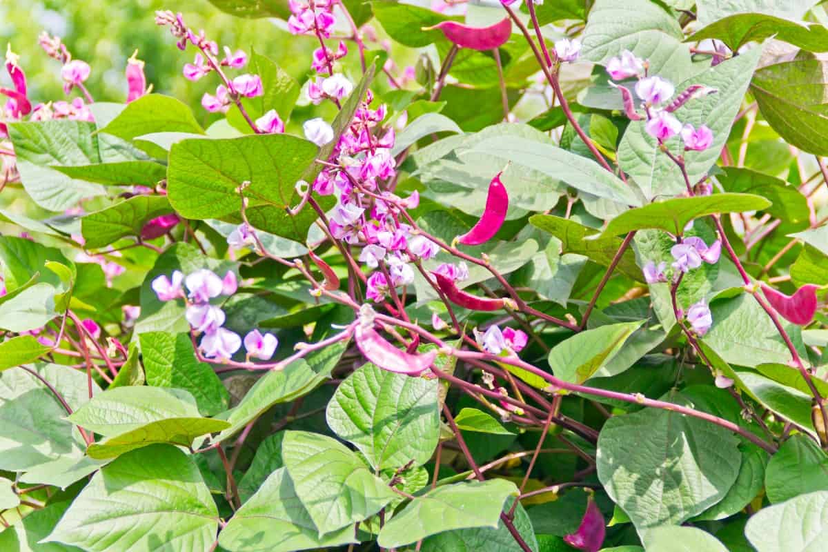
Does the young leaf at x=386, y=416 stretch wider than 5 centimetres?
Yes.
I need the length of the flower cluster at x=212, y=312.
11.2 centimetres.
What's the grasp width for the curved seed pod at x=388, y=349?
2.0 centimetres.
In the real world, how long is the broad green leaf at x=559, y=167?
14.5 centimetres.
